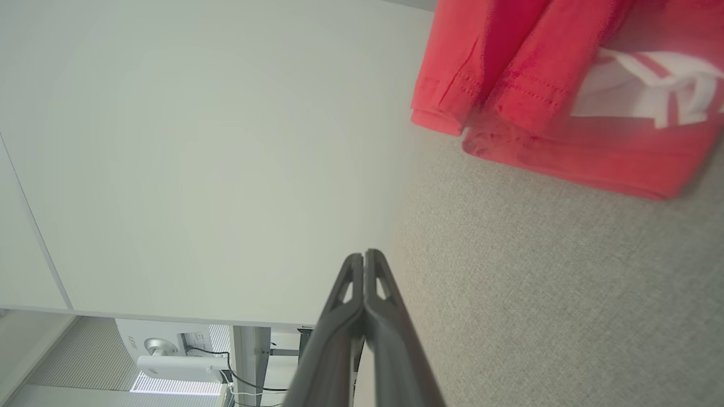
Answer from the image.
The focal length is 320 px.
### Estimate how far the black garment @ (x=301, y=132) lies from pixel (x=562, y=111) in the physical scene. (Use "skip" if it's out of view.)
skip

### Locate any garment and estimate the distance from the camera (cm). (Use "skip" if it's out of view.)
(x=567, y=92), 12.6 centimetres

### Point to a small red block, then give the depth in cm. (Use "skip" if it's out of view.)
skip

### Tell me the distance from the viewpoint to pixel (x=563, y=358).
16.2 centimetres.

